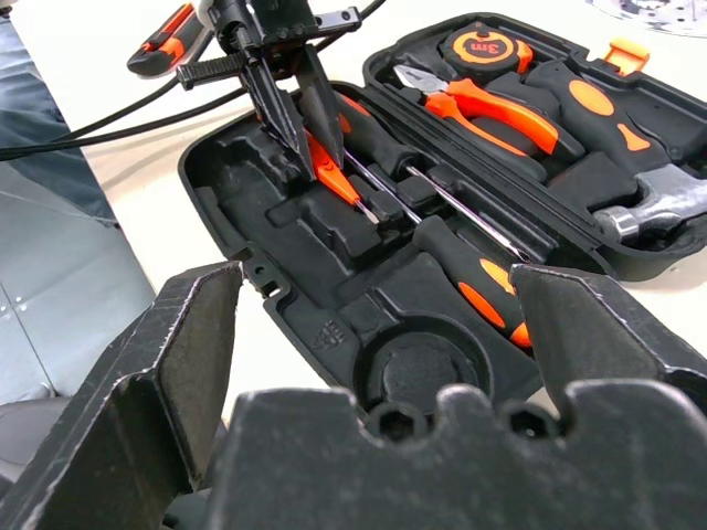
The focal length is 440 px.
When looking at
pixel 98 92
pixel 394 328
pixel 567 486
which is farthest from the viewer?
pixel 98 92

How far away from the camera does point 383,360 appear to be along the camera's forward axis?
199 millimetres

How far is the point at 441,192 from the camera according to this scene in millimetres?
253

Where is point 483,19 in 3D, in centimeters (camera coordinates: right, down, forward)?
(10.6, -19.4, 34.9)

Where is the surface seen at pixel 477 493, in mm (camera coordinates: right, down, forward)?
(12, 22, 41)

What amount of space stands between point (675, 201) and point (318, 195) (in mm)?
191

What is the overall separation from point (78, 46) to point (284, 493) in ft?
1.752

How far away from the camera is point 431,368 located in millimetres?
194

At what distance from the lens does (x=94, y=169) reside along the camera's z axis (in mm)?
318

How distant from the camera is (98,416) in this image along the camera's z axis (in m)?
0.053

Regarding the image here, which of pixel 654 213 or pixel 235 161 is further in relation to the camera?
pixel 235 161

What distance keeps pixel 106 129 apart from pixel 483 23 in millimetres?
308

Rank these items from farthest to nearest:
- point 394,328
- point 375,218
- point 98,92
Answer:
point 98,92 > point 375,218 > point 394,328

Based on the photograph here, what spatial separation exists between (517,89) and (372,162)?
0.374ft

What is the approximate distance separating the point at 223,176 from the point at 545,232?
0.648ft

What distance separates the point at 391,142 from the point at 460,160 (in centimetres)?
4.3

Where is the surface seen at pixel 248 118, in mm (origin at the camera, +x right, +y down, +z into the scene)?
(-68, -96, 293)

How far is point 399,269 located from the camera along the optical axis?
22.3cm

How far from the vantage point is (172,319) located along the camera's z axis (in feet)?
0.215

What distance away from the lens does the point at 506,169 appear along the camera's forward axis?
25.1cm

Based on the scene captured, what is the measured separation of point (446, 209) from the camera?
0.838 feet

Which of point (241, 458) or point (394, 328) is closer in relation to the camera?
point (241, 458)

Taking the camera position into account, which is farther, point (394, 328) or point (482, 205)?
point (482, 205)
